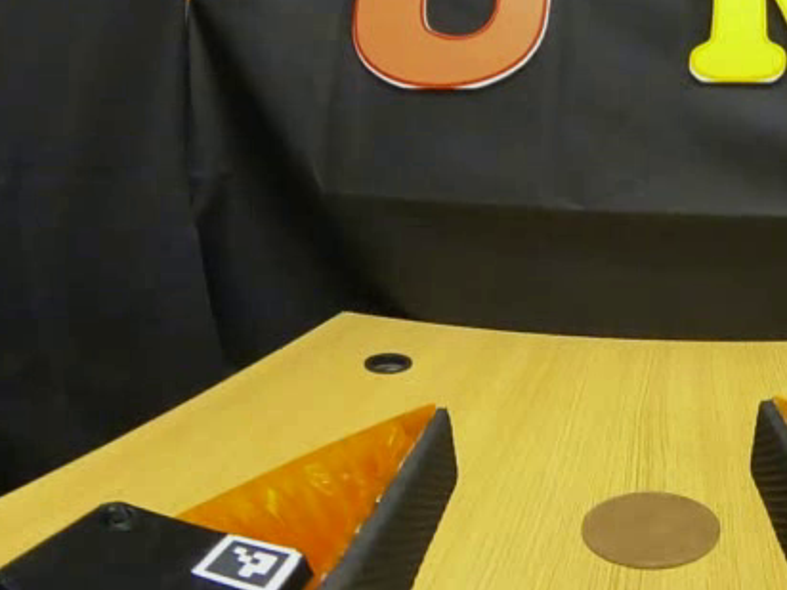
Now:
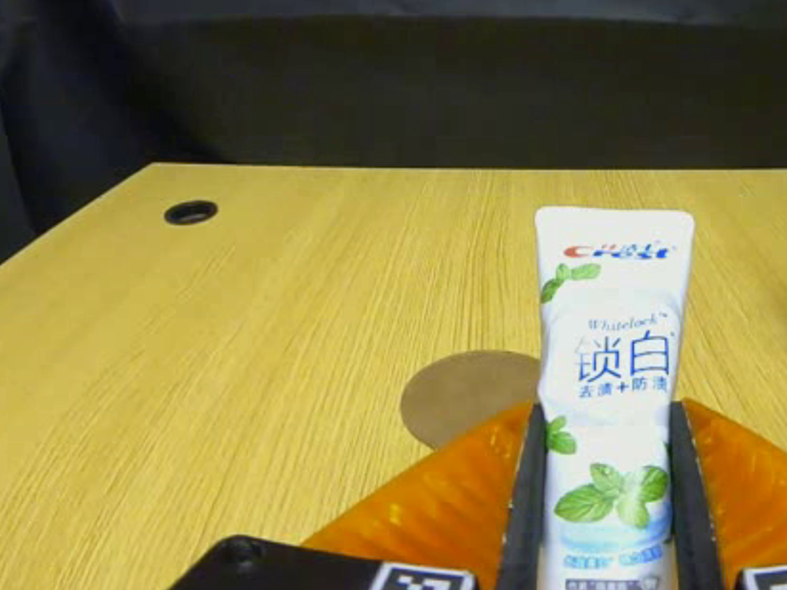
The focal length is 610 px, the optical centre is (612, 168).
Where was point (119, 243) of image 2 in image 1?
[319, 384]
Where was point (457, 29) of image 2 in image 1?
[629, 218]
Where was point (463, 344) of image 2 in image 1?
[631, 486]
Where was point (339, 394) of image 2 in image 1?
[527, 528]
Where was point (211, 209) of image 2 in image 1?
[405, 361]
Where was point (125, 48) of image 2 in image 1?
[320, 209]
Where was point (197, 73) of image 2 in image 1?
[391, 239]
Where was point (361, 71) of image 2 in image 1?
[543, 251]
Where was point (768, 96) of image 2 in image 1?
out of view
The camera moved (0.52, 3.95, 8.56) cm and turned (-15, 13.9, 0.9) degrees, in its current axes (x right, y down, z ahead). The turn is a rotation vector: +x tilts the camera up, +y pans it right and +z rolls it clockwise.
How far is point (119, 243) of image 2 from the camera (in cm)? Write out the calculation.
Match in image 1: (319, 384)
Lens distortion: too large to triangulate
Estimated depth: about 36.7 cm
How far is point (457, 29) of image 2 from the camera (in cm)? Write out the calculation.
Match in image 1: (629, 218)
Lens distortion: too large to triangulate
Estimated depth: about 54.4 cm
